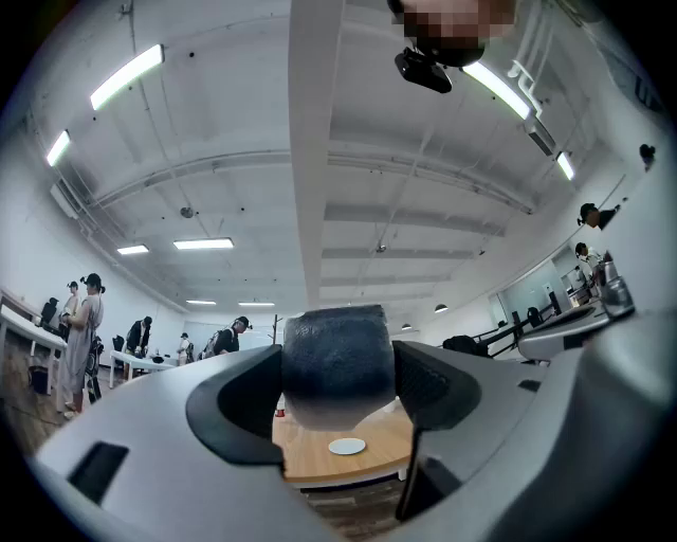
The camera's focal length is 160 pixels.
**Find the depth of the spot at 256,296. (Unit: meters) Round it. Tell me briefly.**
Around 6.4 m.

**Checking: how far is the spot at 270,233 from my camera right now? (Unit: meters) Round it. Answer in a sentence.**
The camera is 3.5 m from the spot at 270,233.

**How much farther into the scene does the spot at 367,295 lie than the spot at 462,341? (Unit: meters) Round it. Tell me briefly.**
Roughly 5.6 m.

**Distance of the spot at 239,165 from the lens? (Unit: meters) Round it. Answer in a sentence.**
I'd estimate 1.8 m.

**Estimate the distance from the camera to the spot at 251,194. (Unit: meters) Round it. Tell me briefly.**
Somewhere near 2.5 m.

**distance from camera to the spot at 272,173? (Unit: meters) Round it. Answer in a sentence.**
It's about 2.2 m away.

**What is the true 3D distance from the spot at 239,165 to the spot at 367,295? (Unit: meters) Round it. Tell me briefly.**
Just about 6.4 m.

